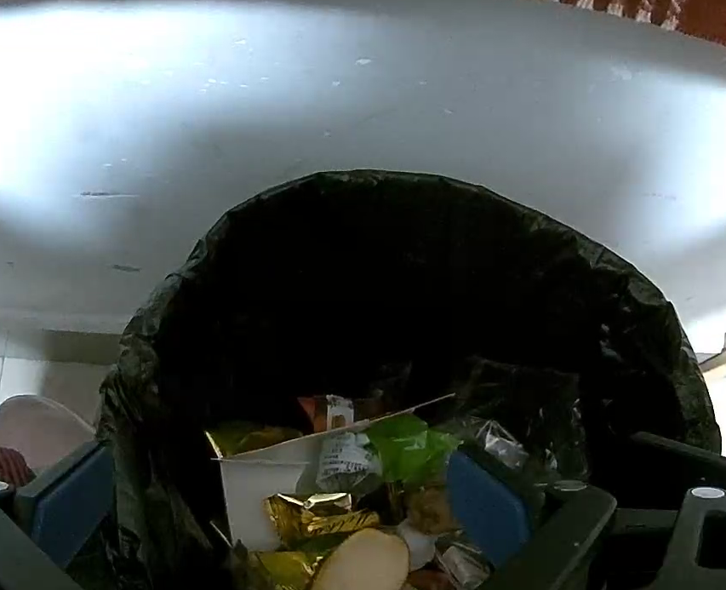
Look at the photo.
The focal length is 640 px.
For my depth test, please say which of point (703, 4) and point (440, 201) is the farther object. -> The more distant is point (440, 201).
